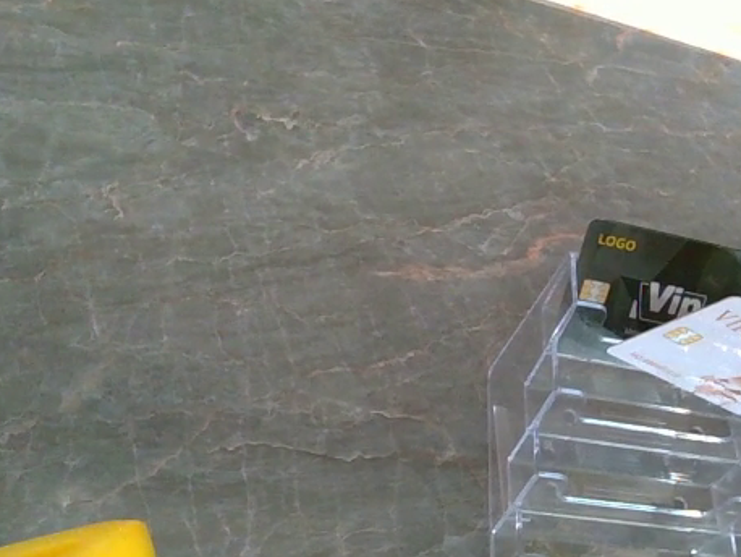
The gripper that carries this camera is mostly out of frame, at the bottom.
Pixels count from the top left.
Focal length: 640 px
Give the straight-line distance between the credit card @ x=712, y=366 and the tool tip.
6.6 inches.
